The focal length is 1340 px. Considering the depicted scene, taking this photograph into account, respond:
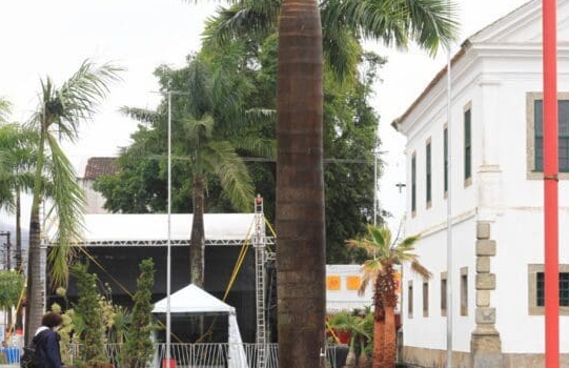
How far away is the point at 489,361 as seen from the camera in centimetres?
3173

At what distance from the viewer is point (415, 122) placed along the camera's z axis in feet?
142

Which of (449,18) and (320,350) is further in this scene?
(449,18)

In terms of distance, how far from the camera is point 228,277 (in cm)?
4752

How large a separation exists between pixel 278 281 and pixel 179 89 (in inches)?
1509

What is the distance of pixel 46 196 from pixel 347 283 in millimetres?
26010

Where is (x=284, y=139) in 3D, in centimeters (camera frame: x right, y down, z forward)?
(0, -43, 1278)

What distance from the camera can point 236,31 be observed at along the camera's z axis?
25736 millimetres

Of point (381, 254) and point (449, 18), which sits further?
point (381, 254)

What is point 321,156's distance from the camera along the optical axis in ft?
42.2

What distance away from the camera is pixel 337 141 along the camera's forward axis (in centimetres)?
5979

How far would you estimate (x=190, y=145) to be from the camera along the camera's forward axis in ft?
148

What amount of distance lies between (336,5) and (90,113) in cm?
509

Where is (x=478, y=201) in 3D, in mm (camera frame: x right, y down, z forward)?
(4699, 421, 32563)

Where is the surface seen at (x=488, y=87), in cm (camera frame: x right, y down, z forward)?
(495, -234, 3258)

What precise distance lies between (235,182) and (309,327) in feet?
105

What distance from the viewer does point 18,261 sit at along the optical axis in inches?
2817

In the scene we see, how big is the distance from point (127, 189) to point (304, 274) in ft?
178

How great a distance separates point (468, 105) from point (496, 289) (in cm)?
504

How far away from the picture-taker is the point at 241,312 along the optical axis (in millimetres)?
47223

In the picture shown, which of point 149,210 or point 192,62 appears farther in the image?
point 149,210

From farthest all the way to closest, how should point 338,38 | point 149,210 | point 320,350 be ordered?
point 149,210 > point 338,38 > point 320,350

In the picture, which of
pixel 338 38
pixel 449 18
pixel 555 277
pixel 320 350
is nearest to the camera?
pixel 555 277
